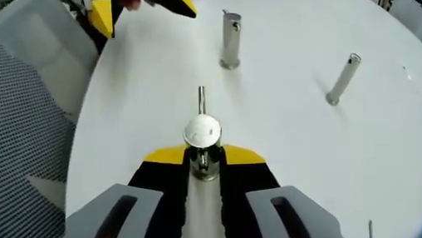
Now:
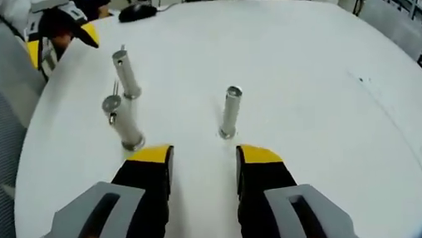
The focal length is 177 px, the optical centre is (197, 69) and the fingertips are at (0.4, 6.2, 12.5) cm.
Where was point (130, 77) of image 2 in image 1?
[236, 46]
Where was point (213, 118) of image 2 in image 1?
[316, 87]
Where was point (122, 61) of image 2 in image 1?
[238, 25]
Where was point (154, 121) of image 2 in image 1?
[264, 91]
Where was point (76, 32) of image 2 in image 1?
out of view
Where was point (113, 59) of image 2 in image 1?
[226, 21]
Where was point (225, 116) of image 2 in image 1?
[338, 82]
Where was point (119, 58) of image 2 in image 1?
[235, 20]
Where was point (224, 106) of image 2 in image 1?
[341, 71]
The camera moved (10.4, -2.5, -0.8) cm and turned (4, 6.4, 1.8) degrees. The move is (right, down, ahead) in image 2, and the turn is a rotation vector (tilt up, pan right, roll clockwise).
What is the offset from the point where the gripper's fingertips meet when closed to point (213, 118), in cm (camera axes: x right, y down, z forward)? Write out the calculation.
In image 1: (316, 87)
Lens distortion: too large to triangulate
Estimated depth ≈ 19.8 cm
Right of the camera ≈ 1.8 cm
Down from the camera ≈ 5.7 cm
From the fingertips = (right, down, depth) - fingertips = (1.8, 5.7, 19.8) - (0.4, 6.2, 12.5) = (1.4, -0.5, 7.3) cm
Between the fingers? no
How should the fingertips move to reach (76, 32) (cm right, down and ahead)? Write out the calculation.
In image 1: out of view, so can't triangulate
Estimated depth ≈ 22.5 cm
Right of the camera ≈ -19.0 cm
Down from the camera ≈ -5.9 cm
From the fingertips = (right, down, depth) - fingertips = (-19.0, -5.9, 22.5) - (0.4, 6.2, 12.5) = (-19.4, -12.1, 10.0) cm
Between the fingers? no
